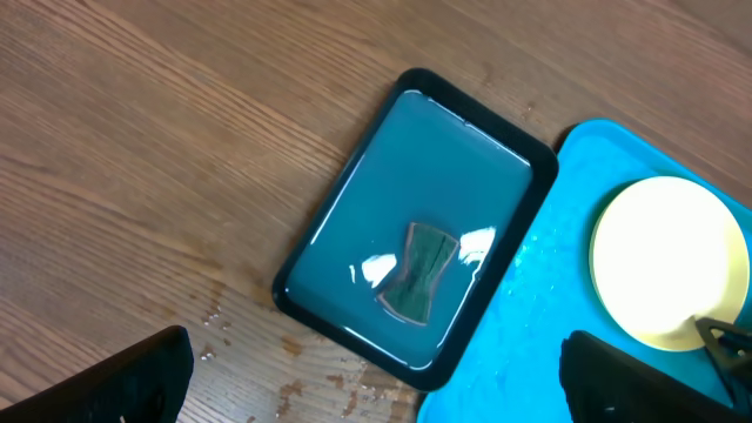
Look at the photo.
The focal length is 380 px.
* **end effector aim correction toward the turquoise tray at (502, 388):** 12.9 centimeters right, then 26.5 centimeters down.
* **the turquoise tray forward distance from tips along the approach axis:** 20.2 centimeters.
